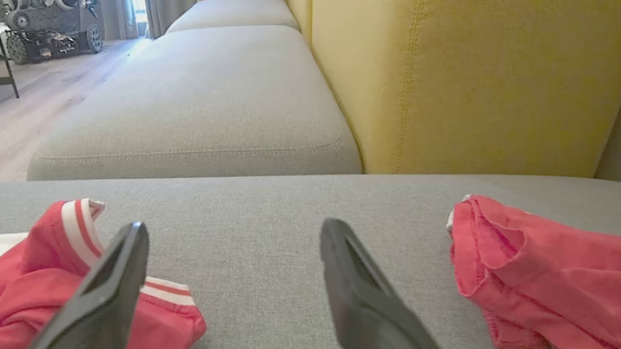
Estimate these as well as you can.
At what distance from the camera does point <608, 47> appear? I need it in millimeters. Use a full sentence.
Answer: From the viewpoint of this photo, point <608, 47> is 589 millimeters away.
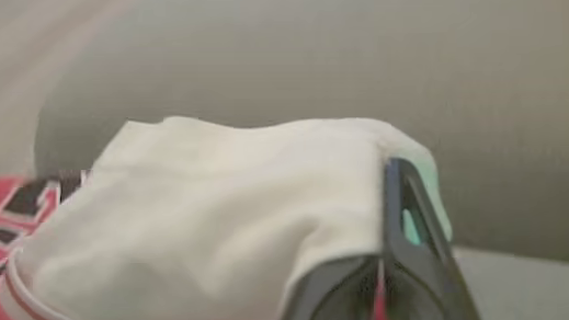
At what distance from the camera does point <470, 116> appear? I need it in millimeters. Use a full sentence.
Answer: From the viewpoint of this photo, point <470, 116> is 425 millimeters away.
